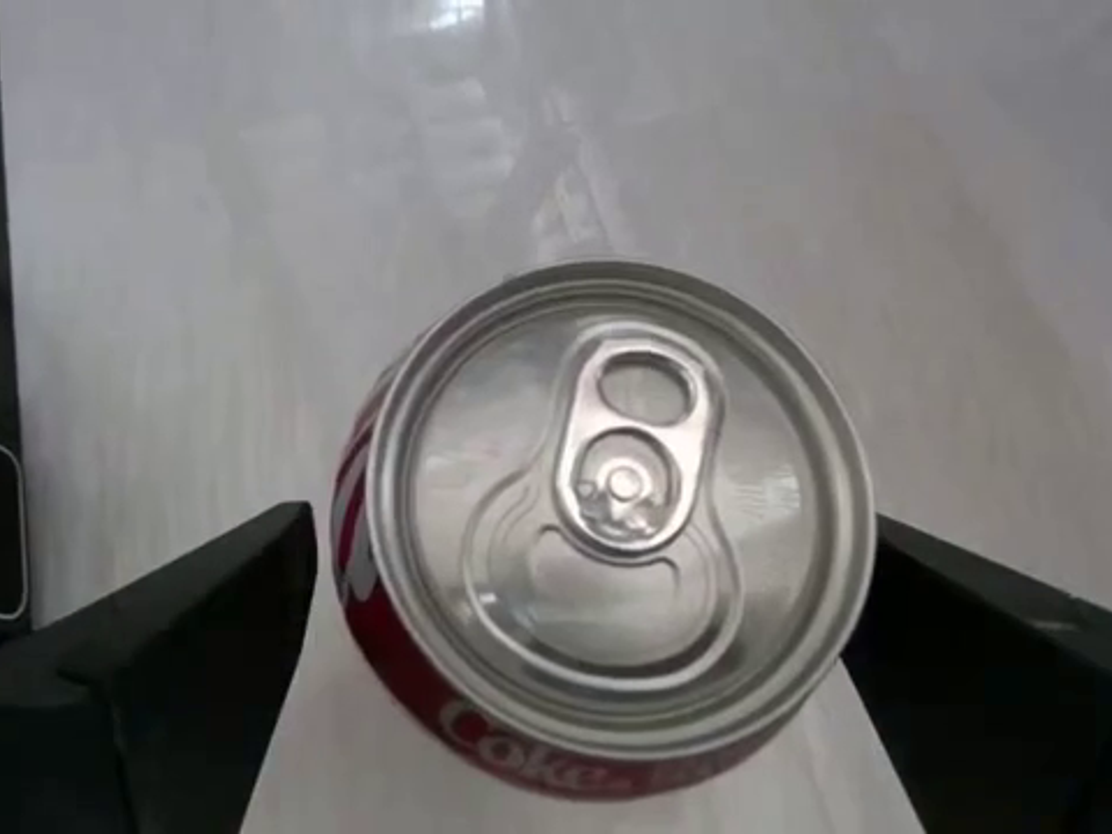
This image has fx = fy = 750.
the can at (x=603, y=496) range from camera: 8.4 centimetres
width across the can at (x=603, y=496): 6.2 centimetres
